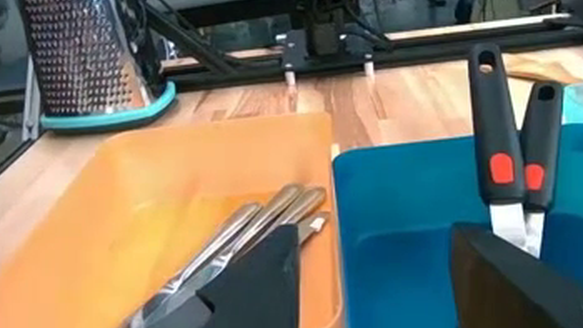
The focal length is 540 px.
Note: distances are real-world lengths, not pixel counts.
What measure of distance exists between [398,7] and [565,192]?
8.797 feet

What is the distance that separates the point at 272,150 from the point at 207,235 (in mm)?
85

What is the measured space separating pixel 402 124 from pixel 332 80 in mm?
180

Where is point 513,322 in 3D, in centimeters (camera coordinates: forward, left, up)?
(7.7, -3.2, -2.3)

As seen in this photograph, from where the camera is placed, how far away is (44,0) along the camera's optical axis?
617 mm

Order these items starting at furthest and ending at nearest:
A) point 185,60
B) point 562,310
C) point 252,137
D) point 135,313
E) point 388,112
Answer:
1. point 185,60
2. point 388,112
3. point 252,137
4. point 135,313
5. point 562,310

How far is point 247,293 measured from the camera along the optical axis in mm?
76

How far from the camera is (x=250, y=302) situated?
2.91 inches

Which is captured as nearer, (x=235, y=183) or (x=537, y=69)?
(x=235, y=183)

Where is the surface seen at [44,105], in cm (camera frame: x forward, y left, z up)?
(67.8, 29.9, 7.1)

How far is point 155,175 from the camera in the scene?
457 millimetres

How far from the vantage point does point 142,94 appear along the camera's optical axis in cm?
66.8

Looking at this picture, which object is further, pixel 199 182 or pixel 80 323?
pixel 199 182

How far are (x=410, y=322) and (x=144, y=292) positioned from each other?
17.8 cm

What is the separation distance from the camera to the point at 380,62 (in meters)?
0.739

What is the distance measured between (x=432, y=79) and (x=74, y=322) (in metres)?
0.491

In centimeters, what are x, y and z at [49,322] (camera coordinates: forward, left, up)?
(33.2, 14.2, -9.3)

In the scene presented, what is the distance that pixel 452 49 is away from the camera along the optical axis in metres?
0.737

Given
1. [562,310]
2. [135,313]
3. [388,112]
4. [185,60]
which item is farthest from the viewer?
[185,60]

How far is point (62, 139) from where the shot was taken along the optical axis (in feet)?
2.171

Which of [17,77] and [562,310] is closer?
[562,310]

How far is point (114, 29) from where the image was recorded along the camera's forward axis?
639 millimetres

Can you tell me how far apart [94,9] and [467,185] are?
465 mm
